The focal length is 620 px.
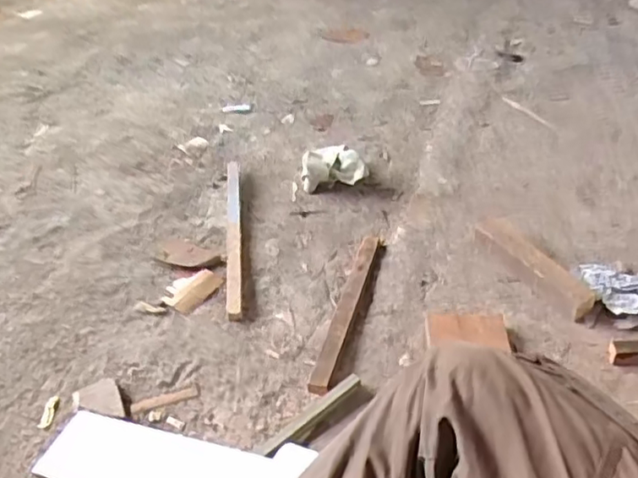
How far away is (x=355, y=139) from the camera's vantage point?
1.443 metres

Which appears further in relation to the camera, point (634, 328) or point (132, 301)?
point (132, 301)

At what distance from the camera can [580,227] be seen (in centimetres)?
115.7

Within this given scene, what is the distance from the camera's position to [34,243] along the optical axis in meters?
1.225

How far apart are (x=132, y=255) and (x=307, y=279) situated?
34.4cm

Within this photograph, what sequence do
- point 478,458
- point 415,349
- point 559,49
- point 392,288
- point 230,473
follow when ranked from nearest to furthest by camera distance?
1. point 478,458
2. point 230,473
3. point 415,349
4. point 392,288
5. point 559,49

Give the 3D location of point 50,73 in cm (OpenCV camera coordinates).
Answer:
(-77.4, -47.6, 183.3)

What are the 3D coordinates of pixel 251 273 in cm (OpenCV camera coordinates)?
(-12.2, 6.2, 113.4)

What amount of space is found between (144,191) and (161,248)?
0.194m

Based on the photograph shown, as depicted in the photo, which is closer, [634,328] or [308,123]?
[634,328]

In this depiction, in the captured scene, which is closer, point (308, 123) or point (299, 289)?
point (299, 289)

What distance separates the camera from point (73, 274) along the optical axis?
3.796ft

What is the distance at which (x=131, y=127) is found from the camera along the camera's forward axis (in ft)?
5.108

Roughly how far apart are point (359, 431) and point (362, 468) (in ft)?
0.114

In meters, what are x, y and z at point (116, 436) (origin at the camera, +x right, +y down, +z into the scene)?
(-0.275, 0.268, 0.859)

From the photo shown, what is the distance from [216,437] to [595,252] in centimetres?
72.7

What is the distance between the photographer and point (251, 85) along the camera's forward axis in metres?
1.682

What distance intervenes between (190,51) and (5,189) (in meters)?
0.731

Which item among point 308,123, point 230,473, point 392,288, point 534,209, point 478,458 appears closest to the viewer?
point 478,458

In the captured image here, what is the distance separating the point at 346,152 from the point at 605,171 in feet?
1.835

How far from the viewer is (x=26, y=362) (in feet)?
3.330

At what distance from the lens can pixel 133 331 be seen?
3.442 ft

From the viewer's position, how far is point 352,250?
46.55 inches
